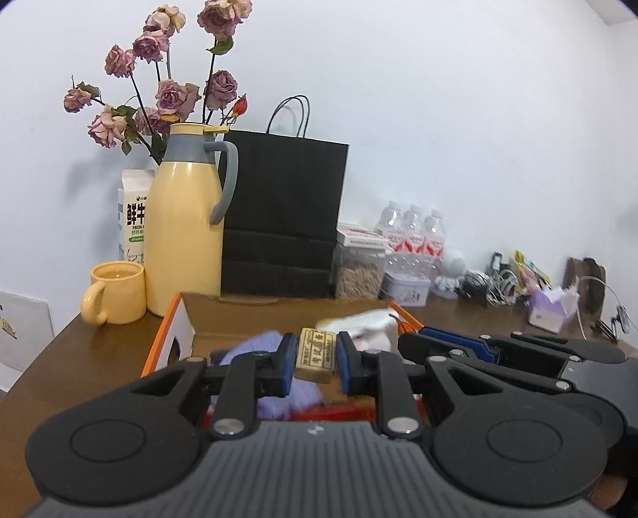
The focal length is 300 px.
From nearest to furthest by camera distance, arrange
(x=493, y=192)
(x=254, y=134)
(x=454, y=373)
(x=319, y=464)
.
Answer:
1. (x=319, y=464)
2. (x=454, y=373)
3. (x=254, y=134)
4. (x=493, y=192)

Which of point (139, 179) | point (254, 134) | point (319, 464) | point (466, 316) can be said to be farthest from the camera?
point (466, 316)

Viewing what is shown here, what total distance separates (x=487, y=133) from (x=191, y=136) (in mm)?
794

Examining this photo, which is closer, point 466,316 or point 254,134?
point 254,134

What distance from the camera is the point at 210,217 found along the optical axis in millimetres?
432

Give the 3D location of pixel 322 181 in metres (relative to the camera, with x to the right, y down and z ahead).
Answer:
(0.012, -0.167, 0.574)

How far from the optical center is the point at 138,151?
1.916 feet

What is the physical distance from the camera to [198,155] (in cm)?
41.1

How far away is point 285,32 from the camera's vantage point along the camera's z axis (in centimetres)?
55.6

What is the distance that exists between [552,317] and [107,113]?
106.2 centimetres

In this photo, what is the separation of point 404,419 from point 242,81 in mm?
723

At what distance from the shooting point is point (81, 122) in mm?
522

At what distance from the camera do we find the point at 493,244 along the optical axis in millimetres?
826

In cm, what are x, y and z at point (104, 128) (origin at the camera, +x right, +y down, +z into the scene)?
(-35.0, -22.8, 36.0)

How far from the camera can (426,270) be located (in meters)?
0.740

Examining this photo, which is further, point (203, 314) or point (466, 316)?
point (466, 316)

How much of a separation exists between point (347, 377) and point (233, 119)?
1.444 feet

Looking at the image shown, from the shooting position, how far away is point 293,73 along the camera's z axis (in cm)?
59.6

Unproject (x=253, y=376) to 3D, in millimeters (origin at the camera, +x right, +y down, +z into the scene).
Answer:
(-19, 33, 82)

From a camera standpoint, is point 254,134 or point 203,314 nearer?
point 203,314

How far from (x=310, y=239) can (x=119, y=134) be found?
0.424m

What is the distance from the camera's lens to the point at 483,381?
7.6 centimetres

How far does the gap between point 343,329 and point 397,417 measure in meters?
0.265
